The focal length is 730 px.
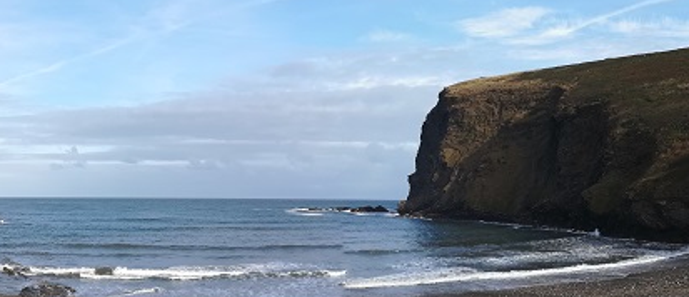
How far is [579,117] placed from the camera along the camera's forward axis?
72.8m

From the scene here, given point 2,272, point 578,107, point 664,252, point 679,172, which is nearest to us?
point 2,272

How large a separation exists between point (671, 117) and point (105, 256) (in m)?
45.2

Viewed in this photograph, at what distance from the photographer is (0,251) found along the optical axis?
48529mm

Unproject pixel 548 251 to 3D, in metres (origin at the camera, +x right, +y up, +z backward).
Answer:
(12.51, -6.33, -44.47)

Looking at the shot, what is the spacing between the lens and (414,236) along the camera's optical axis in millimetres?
61946

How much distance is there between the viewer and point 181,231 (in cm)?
7143

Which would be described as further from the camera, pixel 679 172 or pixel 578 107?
pixel 578 107

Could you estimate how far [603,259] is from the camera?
38.4 m

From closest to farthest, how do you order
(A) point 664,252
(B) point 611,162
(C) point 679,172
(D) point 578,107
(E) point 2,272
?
1. (E) point 2,272
2. (A) point 664,252
3. (C) point 679,172
4. (B) point 611,162
5. (D) point 578,107

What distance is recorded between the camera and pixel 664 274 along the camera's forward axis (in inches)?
1215

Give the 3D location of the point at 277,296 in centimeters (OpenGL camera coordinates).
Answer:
(-260, -576, -2798)

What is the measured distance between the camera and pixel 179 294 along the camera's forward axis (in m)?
28.2

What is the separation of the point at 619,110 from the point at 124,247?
44.9 meters

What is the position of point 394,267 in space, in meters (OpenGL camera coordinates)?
(2.60, -6.22, -37.55)

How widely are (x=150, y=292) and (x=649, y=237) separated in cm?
3667

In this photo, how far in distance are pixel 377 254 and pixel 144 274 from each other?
16.1m

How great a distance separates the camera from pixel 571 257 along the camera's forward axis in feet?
131

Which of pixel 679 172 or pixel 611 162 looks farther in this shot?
pixel 611 162

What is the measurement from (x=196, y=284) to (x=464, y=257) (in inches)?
666

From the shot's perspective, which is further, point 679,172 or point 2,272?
point 679,172

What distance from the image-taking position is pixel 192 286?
3084 cm

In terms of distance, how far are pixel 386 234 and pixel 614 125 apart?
22.4m
